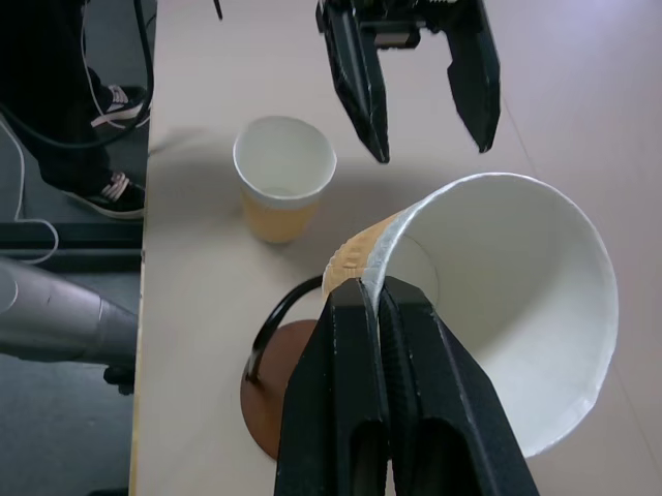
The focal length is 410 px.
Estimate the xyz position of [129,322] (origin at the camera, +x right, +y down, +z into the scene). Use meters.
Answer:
(-0.263, 0.100, 0.547)

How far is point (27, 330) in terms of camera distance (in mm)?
429

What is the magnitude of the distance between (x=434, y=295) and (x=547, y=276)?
0.050 meters

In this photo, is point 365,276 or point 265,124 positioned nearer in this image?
point 365,276

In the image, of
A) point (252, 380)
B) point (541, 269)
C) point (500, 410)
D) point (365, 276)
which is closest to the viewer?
point (500, 410)

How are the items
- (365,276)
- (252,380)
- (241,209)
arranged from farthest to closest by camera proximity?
1. (241,209)
2. (252,380)
3. (365,276)

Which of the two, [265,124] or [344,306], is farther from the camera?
[265,124]

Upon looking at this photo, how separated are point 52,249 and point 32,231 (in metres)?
0.058

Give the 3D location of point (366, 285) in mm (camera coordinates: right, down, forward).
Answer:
(9, 8, 89)

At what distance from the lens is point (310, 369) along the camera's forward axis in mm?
68

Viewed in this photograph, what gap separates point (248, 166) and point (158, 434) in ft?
0.676

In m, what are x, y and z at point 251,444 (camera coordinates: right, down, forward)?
(-0.052, 0.140, 0.289)

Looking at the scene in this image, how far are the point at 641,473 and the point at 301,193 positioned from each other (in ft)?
1.197

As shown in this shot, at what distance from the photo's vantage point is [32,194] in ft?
3.708

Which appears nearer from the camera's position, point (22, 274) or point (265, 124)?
point (265, 124)

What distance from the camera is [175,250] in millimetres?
340

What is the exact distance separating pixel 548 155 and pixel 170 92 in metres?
0.423

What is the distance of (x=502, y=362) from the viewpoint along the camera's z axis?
5.02 inches

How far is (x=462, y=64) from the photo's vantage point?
0.649 feet

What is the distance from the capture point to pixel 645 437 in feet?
1.129

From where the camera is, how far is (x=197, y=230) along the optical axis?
0.351 metres

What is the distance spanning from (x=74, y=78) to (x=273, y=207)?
78.9 centimetres

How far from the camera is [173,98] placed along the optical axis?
404 millimetres
